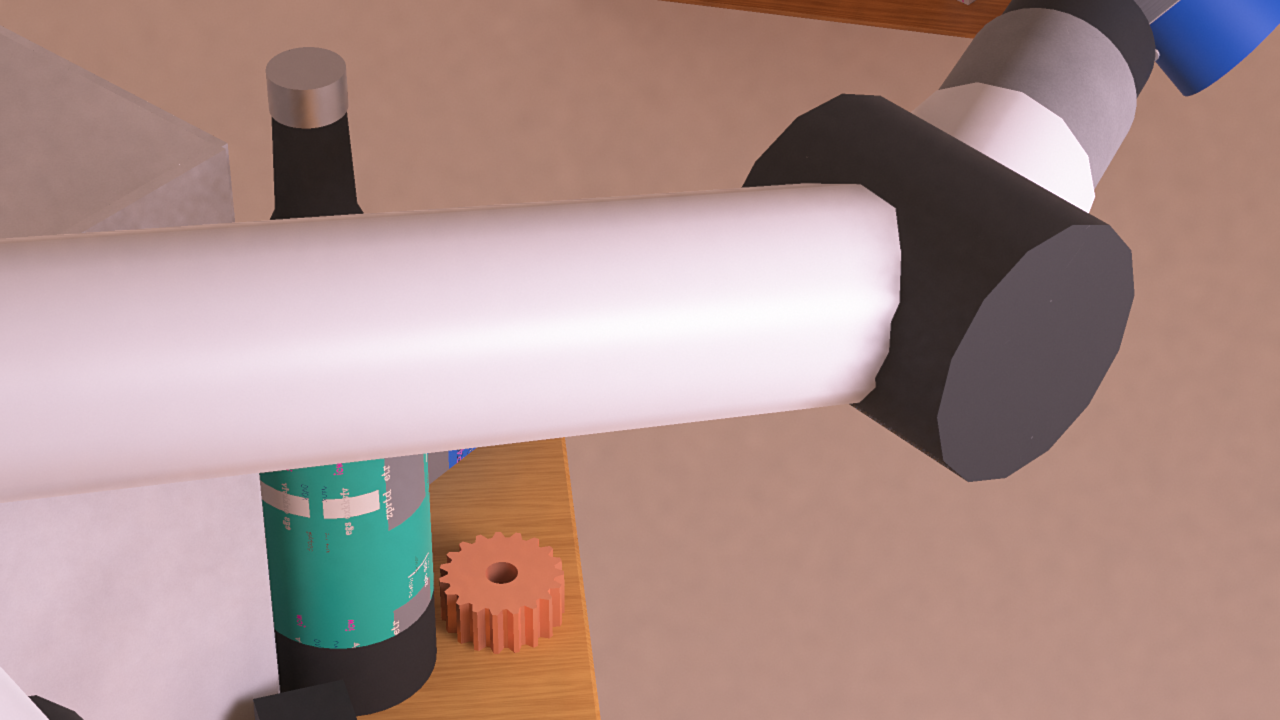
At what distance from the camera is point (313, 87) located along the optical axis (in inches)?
43.62

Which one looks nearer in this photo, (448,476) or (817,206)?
(817,206)

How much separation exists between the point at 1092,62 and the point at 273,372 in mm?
355

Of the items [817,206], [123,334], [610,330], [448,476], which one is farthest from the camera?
[448,476]

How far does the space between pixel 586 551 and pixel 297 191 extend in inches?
57.69

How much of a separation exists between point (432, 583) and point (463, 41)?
201.4 cm

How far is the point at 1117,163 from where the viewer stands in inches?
120.33

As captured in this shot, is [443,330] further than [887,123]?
No

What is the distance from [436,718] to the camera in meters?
1.273

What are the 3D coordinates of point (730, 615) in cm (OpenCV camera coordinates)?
(7.6, 21.5, 251.7)

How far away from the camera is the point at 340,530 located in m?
1.209

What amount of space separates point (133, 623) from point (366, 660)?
131 millimetres

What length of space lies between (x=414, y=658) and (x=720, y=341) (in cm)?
41.2

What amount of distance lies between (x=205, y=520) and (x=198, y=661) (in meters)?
0.068

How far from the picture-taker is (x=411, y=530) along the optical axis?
1.231 m

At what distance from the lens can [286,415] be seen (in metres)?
0.829

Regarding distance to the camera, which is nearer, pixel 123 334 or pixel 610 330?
pixel 123 334

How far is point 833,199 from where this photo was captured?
943mm

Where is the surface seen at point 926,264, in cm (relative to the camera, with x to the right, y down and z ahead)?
(8.9, -3.0, 93.1)

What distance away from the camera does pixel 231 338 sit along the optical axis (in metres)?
0.816

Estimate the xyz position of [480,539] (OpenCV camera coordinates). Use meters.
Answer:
(-0.071, 0.080, 1.329)

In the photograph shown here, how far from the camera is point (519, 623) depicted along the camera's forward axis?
1.297 m

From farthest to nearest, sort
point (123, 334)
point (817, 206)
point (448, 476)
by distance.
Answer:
point (448, 476), point (817, 206), point (123, 334)
